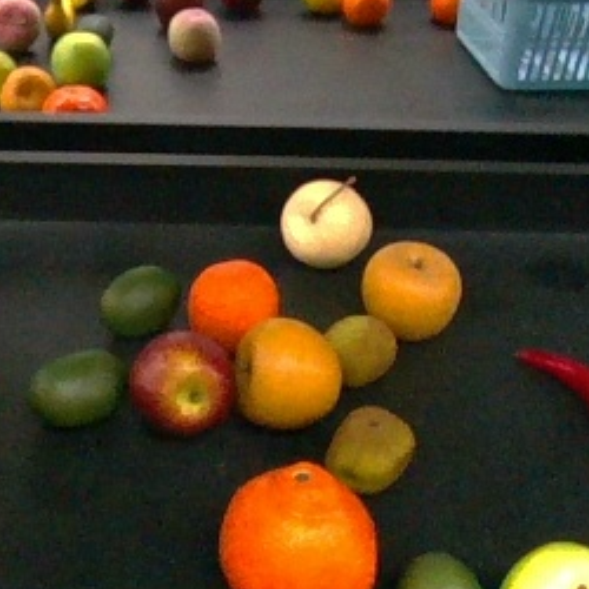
Looking at this image, is the red apple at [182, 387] placed to the right or the left of the dark green oval fruit at [78, 387]? Return JSON.
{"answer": "right"}

With the gripper camera view in mind, would the dark green oval fruit at [78, 387] be wider than 90mm? Return JSON.
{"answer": false}

Assess: is the red apple narrow enough for a finger spread of 50mm? Return JSON.
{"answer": false}

